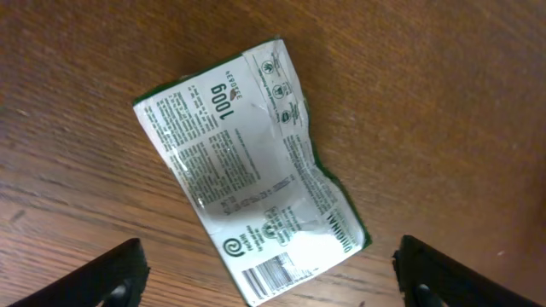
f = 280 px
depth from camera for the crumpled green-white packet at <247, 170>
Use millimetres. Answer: 92 mm
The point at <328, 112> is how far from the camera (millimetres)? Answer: 129 mm
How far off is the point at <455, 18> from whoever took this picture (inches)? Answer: 5.4 in
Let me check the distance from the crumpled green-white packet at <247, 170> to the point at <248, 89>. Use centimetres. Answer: 2.7 cm
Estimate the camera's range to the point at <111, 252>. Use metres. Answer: 0.080 m
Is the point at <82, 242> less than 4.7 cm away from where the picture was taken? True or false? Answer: false
